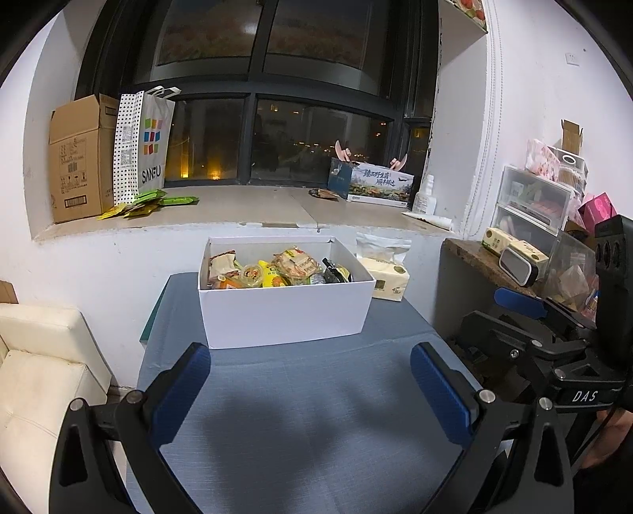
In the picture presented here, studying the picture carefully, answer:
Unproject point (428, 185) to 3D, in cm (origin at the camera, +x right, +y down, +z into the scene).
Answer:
(46.7, -35.4, 85.2)

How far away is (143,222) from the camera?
0.494 m

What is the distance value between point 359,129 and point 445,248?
0.703 m

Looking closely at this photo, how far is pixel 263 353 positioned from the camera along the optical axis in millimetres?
380

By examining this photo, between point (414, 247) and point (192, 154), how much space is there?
0.973 metres

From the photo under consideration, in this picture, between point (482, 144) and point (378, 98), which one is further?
point (378, 98)

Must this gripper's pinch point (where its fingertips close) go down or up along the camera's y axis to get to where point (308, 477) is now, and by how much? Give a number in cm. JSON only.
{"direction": "down", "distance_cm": 20.3}

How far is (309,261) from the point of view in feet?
1.626

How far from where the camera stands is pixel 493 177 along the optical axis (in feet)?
2.167

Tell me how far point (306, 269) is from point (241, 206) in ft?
1.092

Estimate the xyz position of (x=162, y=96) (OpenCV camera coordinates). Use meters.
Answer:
(-0.563, -0.665, 0.597)

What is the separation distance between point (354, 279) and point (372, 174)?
59.7 centimetres

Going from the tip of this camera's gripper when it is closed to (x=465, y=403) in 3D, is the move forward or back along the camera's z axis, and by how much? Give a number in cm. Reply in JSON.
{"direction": "back", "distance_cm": 6.6}

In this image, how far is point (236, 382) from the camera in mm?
321

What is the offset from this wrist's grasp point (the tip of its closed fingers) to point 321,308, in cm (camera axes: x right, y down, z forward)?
(1.5, 2.0, 25.5)

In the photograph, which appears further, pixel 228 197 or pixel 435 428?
pixel 228 197

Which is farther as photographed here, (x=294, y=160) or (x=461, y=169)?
(x=294, y=160)

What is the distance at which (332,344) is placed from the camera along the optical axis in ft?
1.379

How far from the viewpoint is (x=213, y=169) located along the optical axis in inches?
37.22

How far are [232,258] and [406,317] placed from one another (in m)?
0.402

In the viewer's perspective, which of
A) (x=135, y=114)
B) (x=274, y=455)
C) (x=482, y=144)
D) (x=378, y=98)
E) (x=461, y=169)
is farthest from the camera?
(x=378, y=98)

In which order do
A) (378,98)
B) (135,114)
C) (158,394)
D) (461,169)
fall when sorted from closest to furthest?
(158,394)
(135,114)
(461,169)
(378,98)

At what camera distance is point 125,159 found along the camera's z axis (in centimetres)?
55.1

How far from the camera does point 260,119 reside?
2.907 feet

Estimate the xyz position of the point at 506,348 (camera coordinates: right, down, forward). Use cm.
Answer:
(10.4, 4.0, 9.5)

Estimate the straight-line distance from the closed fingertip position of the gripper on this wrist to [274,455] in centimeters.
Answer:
21.6

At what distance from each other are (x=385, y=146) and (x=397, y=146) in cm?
6.5
